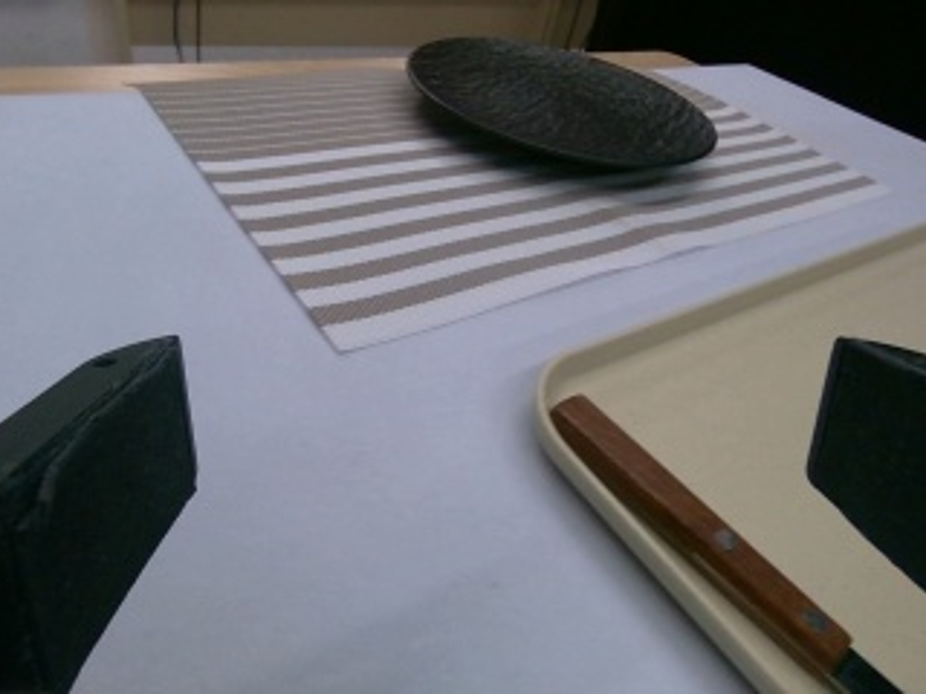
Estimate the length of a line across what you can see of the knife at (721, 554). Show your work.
True span ≈ 1.5 cm
Edges: (704, 573), (739, 535)
Span in the image = √((739 - 704)² + (573 - 535)²) = 52 px
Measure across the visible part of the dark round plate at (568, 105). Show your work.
True span ≈ 20.3 cm
Edges: (413, 52), (707, 150)
Span in the image = √((707 - 413)² + (150 - 52)²) = 310 px
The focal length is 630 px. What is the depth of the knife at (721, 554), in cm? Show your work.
Depth = focal length × true span / span in the image = 630 × 1.5 / 52 = 18.2 cm
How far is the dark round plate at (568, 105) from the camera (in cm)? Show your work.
Depth = focal length × true span / span in the image = 630 × 20.3 / 310 = 41.3 cm
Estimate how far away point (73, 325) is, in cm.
21.6
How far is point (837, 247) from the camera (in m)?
0.367
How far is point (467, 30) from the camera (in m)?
1.815
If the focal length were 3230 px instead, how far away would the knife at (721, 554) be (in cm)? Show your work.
Depth = focal length × true span / span in the image = 3230 × 1.5 / 52 = 93.2 cm
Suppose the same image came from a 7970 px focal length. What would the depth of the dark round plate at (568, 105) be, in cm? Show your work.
Depth = focal length × true span / span in the image = 7970 × 20.3 / 310 = 521.9 cm
